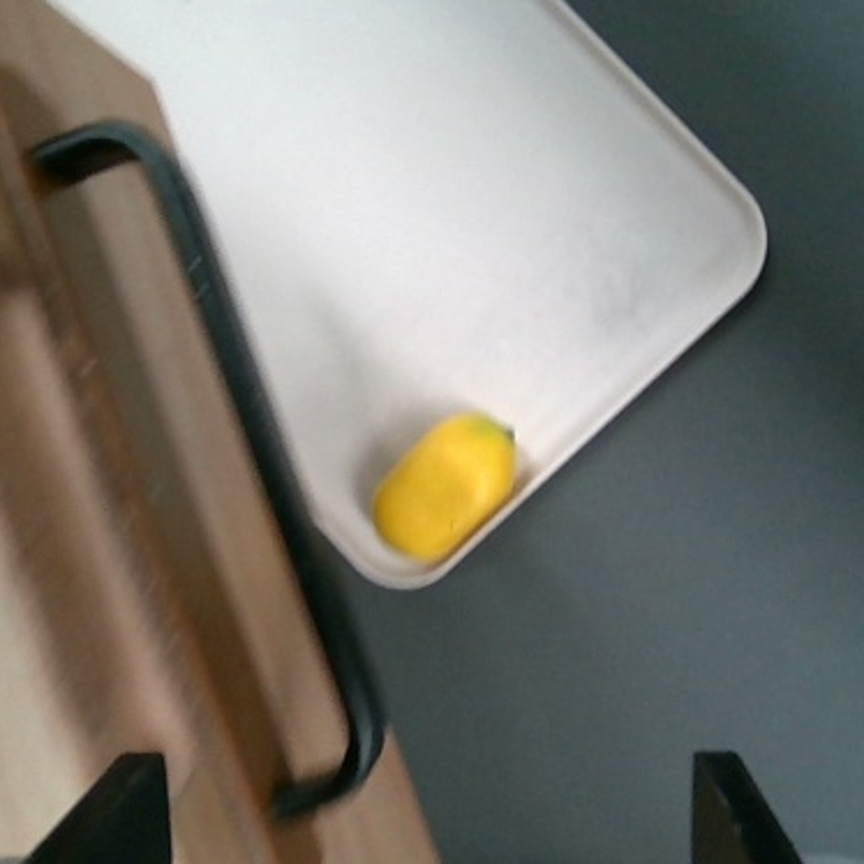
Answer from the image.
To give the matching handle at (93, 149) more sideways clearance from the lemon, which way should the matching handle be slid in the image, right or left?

Left

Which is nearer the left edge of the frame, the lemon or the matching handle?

The matching handle

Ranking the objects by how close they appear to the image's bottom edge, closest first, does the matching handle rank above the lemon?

No

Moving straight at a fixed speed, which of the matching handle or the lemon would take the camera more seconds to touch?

The lemon

